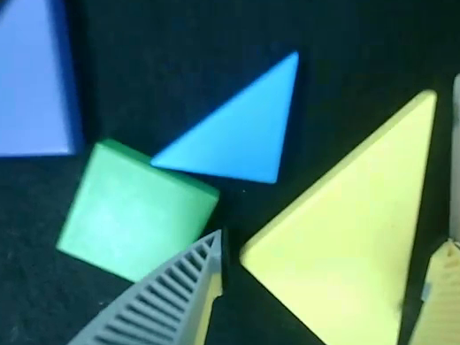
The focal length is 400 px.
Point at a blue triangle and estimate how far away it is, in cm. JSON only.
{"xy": [234, 129], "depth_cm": 10.2}
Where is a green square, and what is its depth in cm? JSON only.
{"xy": [134, 208], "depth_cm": 10.8}
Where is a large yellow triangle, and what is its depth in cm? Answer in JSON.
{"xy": [354, 267], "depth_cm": 11.2}
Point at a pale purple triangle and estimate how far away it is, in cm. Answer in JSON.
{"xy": [22, 80], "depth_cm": 10.0}
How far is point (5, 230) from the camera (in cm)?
12.1
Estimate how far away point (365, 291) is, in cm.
11.5
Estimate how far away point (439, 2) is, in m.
0.10
